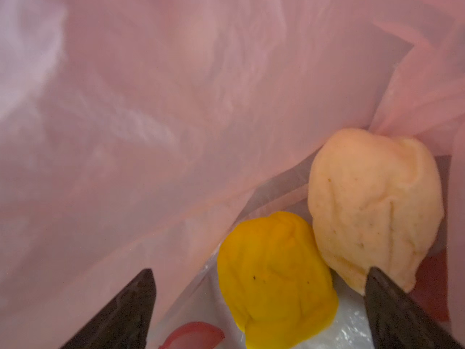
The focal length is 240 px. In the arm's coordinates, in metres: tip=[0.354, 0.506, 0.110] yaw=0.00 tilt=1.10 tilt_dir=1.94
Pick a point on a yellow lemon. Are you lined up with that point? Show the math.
Yellow lemon: at (274, 283)
Spot straight below the gripper: (318, 287)
Error right in the image ≈ -0.021 m
Error up in the image ≈ 0.002 m
Image right, in the arm's axes = (cos(yaw), sin(yaw)) = (cos(0.00), sin(0.00)) = (1.000, 0.000)
Image up, in the arm's axes = (-sin(yaw), cos(yaw)) = (0.000, 1.000)
Move = error right × image right + error up × image up = -0.021 × (1.000, 0.000) + 0.002 × (0.000, 1.000) = (-0.021, 0.002) m
New position = tip + move = (0.354, 0.506) + (-0.021, 0.002) = (0.333, 0.508) m
Distance to move = √((-0.021)² + 0.002²) = 0.021 m
Lined up (within 0.02 m)? 0.021 ≥ 0.02, so no
